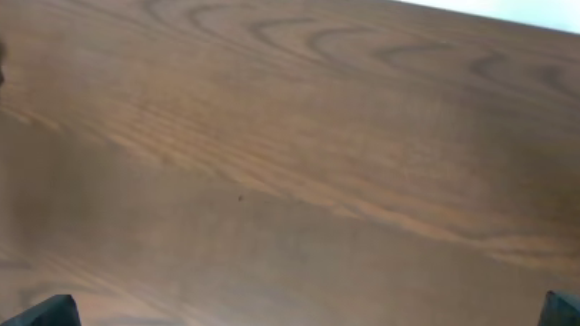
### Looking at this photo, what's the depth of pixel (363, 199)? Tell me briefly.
Pixel (363, 199) appears at a camera distance of 58.1cm.

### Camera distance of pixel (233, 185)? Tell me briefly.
The z-distance from the camera to pixel (233, 185) is 61.4cm.

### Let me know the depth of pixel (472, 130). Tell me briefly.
Pixel (472, 130) is at a depth of 60.1cm.

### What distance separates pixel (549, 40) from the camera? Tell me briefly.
Seen from the camera, pixel (549, 40) lies at a depth of 64.1cm.

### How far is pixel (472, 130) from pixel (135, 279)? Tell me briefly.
The straight-line distance between pixel (472, 130) and pixel (135, 279) is 46.9cm.

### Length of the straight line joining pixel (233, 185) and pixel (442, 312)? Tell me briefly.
Between pixel (233, 185) and pixel (442, 312), the distance is 29.8cm.

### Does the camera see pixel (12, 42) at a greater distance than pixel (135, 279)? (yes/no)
yes

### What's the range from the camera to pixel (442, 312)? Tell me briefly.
From the lens, pixel (442, 312) is about 51.4cm away.

